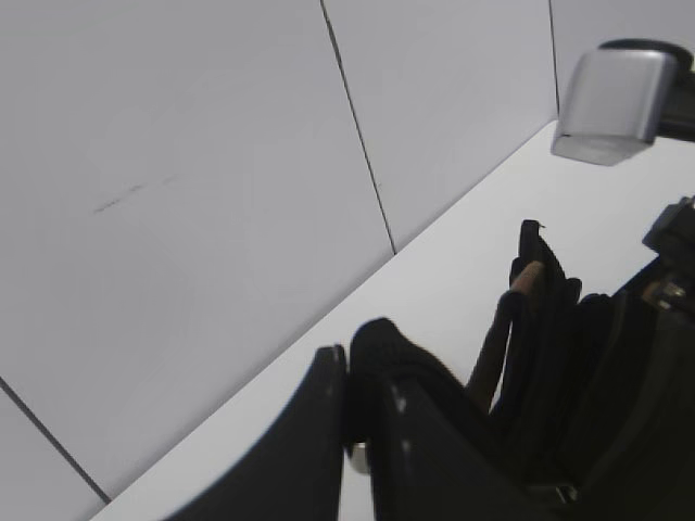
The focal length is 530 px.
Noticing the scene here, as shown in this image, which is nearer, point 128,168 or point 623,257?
point 128,168

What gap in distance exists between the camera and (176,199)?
0.437m

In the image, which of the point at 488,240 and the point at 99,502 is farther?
the point at 488,240

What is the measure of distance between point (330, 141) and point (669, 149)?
38.9 cm

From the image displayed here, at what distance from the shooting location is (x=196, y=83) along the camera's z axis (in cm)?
42.5

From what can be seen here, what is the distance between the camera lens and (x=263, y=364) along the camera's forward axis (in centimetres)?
53.3

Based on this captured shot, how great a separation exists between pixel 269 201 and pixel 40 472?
285mm

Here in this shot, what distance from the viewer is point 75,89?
37.2 centimetres

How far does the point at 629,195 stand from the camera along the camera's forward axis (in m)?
0.565

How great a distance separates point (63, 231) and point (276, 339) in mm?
225

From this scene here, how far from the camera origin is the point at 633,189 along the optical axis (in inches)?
22.48

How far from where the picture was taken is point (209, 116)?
17.29 inches

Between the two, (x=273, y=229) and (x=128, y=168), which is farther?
(x=273, y=229)

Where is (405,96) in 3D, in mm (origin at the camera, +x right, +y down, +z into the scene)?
(59, -161, 577)

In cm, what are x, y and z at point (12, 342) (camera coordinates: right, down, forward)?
(-24.1, 6.9, 38.4)

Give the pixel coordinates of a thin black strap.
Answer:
(375, 347)

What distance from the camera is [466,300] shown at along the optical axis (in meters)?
0.514

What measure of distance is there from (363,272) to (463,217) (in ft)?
0.455
